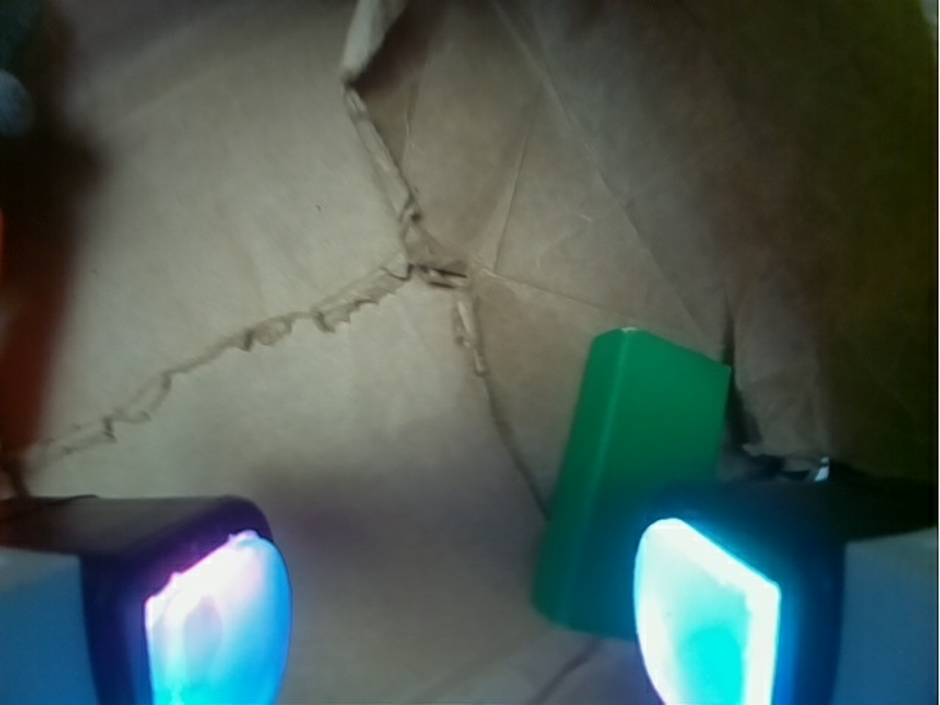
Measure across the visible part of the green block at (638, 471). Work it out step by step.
True size ≈ 6.3 cm
Endpoints: (599, 633), (669, 343)
Size in the image = √((669 − 599)² + (633 − 343)²) = 298 px
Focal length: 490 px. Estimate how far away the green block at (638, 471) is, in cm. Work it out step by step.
Distance = focal length × true size / size in the image = 490 × 6.3 / 298 = 10.4 cm
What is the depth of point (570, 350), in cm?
12.3
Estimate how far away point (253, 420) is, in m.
0.112
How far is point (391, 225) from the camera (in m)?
0.119
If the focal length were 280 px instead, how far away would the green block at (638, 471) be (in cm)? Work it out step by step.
Distance = focal length × true size / size in the image = 280 × 6.3 / 298 = 5.9 cm
